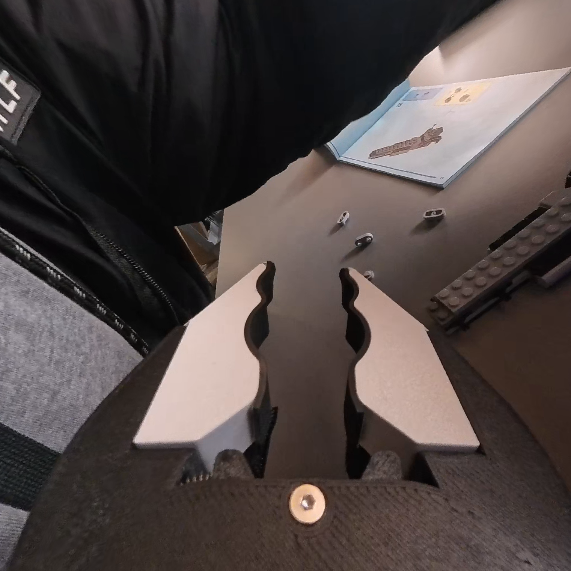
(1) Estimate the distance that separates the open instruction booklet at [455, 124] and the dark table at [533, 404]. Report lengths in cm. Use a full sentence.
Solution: The actual distance between the open instruction booklet at [455, 124] and the dark table at [533, 404] is close to 25.8 cm.
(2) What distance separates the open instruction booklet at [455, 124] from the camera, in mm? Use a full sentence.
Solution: The range from the camera to the open instruction booklet at [455, 124] is 272 mm.
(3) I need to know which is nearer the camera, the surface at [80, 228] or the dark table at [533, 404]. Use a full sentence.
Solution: Between the surface at [80, 228] and the dark table at [533, 404], the lens is nearest to the dark table at [533, 404].
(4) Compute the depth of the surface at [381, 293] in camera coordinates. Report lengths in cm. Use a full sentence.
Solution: In camera coordinates, the surface at [381, 293] has a depth of 11.0 cm.
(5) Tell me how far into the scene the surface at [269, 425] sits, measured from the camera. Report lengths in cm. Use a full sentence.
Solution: Measured from the camera, the surface at [269, 425] is 20.3 cm away.
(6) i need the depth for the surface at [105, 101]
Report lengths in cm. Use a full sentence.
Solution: In camera coordinates, the surface at [105, 101] has a depth of 17.7 cm.
